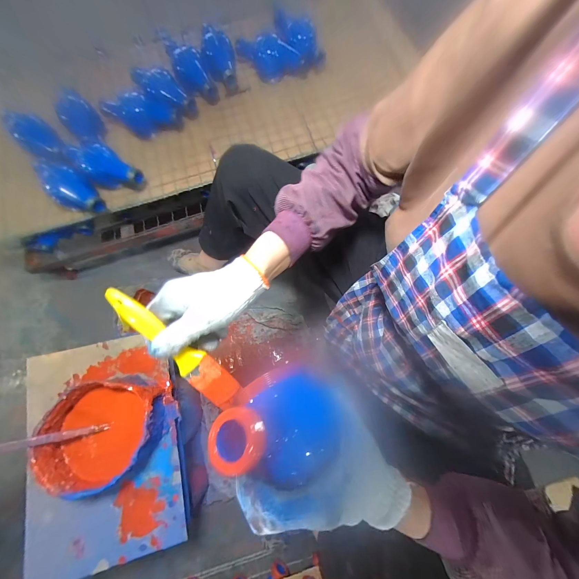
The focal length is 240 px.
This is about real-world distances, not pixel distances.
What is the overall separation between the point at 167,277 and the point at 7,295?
0.51m

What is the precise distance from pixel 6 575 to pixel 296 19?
152.0cm

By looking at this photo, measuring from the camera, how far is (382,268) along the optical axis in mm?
289

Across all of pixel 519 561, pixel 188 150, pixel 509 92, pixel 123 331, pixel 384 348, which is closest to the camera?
pixel 509 92

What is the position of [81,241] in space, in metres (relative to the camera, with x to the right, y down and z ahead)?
(-0.639, -0.148, 0.752)

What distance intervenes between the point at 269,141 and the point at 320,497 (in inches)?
29.50

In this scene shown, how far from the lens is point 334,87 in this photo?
2.251 ft

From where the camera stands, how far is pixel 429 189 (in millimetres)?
251

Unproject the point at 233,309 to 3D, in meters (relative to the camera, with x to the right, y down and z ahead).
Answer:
(-0.058, 0.021, 0.255)

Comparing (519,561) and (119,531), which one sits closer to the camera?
(519,561)

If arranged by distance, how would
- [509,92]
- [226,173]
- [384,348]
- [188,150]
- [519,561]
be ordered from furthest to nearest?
[188,150] > [226,173] > [384,348] > [519,561] > [509,92]

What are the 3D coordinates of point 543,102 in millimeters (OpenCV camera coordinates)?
(145, -106, 140)

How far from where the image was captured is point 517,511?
0.24m

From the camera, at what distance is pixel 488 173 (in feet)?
0.56

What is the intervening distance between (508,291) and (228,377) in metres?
0.26

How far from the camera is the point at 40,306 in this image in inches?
30.43

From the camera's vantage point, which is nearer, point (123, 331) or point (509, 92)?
point (509, 92)

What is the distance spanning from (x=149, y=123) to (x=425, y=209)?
755 millimetres

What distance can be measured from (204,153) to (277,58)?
12.83 inches

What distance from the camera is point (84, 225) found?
26.24 inches

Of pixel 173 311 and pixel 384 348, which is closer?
pixel 173 311

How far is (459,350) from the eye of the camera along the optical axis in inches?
8.05

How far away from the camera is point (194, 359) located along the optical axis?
26.5 cm
